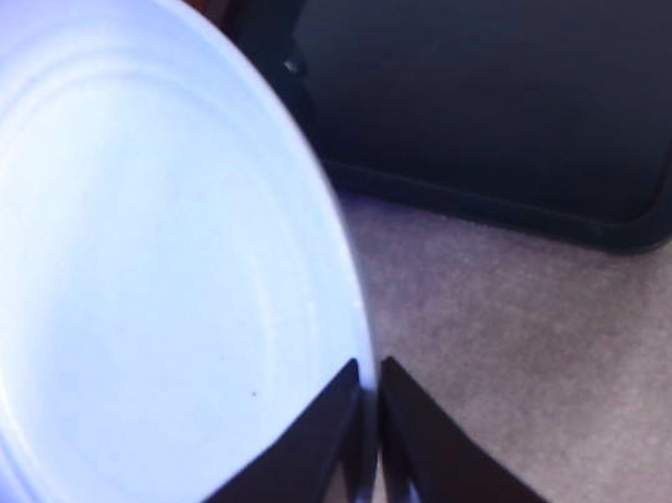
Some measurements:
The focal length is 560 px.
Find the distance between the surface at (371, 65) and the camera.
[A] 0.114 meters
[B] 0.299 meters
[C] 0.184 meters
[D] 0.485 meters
B
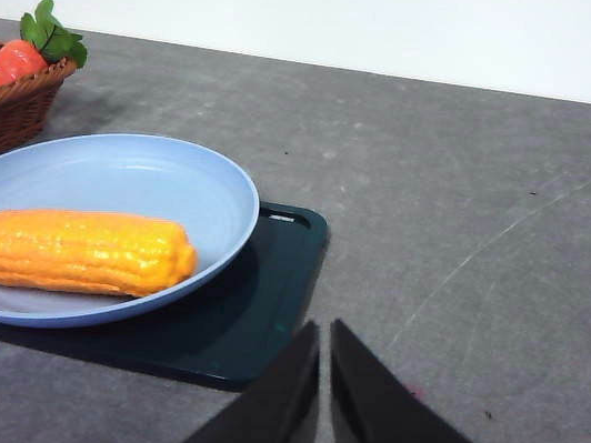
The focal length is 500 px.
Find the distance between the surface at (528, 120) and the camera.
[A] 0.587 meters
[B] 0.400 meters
A
